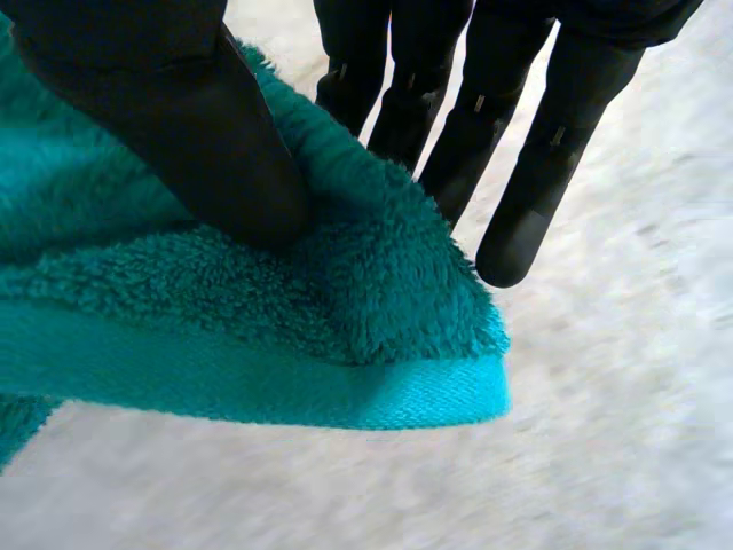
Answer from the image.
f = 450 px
The range from the camera to the spot at pixel <724, 346> is 22.2in.
The range from the camera to the spot at pixel <196, 460> is 18.9in.
The range from the camera to the spot at pixel <562, 494> is 20.0in.
The range from the camera to the spot at pixel <340, 463> is 19.4in.
